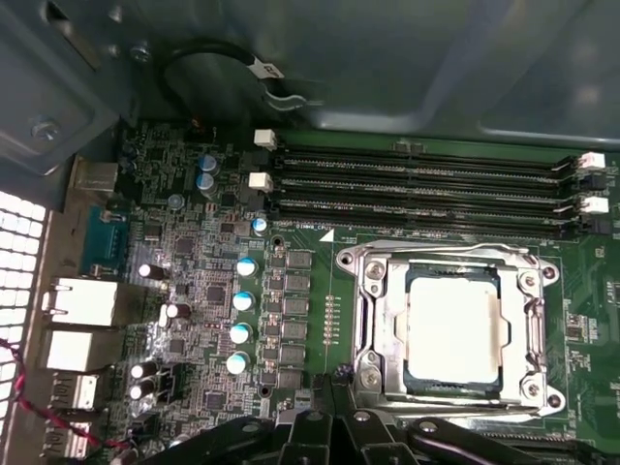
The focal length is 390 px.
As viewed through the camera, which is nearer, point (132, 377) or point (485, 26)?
point (485, 26)

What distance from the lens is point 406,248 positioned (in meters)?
0.177

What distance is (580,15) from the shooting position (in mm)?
112

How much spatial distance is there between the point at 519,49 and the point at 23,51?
0.148 m

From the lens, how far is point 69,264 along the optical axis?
0.156 metres

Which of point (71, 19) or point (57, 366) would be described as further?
point (57, 366)

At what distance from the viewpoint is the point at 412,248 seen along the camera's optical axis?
6.96 inches

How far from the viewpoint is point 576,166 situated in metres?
0.173

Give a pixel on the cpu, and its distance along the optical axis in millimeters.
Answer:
(455, 328), 166 millimeters

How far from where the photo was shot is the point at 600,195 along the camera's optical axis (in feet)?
0.561

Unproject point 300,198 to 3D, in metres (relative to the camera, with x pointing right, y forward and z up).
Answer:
(-0.004, 0.182, 0.019)

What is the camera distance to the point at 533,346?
0.548 feet

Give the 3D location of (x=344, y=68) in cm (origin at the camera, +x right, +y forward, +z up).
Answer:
(1.4, 14.8, 6.6)

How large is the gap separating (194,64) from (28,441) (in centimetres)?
15.4

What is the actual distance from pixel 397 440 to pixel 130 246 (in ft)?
0.467

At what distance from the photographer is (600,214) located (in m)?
0.169

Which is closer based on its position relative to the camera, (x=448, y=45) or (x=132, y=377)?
(x=448, y=45)

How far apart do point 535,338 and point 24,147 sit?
20.8cm
